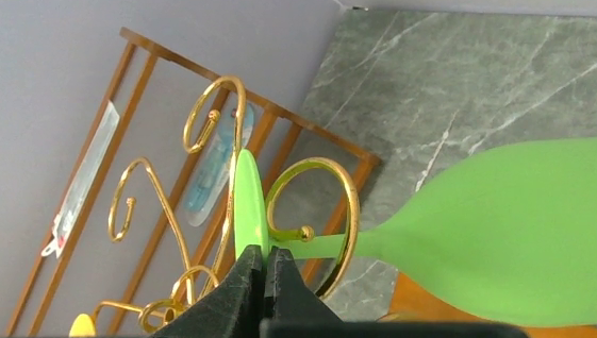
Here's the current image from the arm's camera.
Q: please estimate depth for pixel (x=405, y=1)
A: roughly 25 in
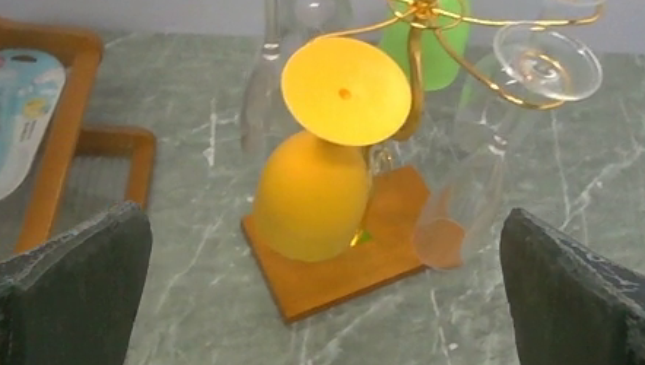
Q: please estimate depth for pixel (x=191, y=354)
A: roughly 23 in
